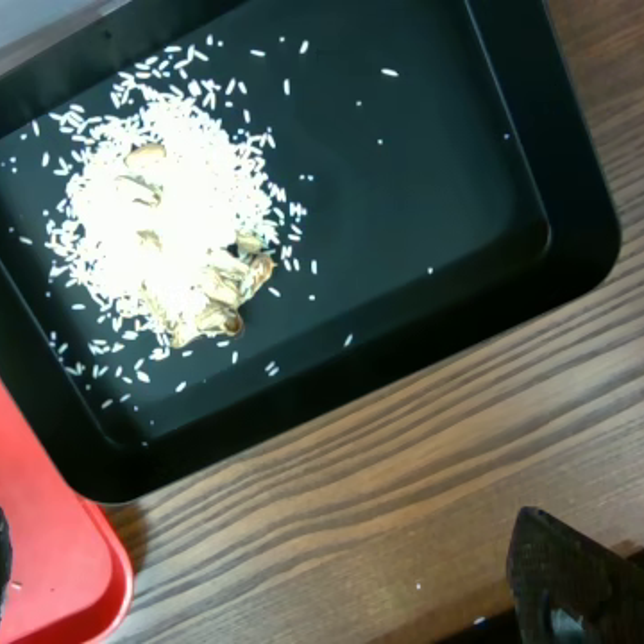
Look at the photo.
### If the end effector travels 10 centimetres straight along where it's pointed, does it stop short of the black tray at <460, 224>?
yes

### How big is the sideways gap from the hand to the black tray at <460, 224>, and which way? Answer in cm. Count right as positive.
9.5

